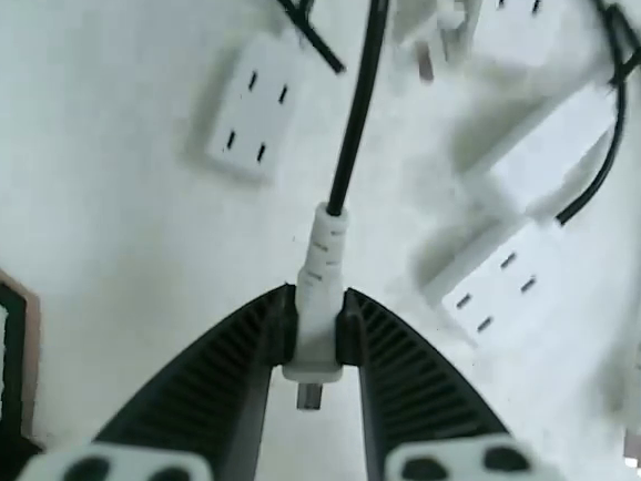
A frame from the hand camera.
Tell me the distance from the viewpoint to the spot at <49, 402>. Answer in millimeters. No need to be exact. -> 221mm
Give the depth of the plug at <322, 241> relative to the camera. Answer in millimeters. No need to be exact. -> 123mm
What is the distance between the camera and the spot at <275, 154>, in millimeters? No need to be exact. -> 206mm
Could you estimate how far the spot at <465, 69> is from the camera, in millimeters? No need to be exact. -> 199mm
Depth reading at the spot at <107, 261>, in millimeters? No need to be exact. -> 215mm
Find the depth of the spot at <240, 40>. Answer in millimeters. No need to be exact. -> 203mm
